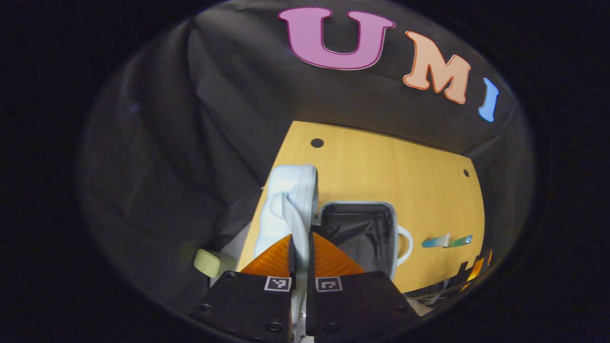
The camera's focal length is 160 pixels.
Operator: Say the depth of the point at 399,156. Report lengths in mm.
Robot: 550
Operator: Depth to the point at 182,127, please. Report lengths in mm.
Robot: 435
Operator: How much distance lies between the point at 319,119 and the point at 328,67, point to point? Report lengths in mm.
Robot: 293
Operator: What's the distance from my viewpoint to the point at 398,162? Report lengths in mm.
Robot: 532
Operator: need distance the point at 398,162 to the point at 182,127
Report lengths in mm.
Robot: 889
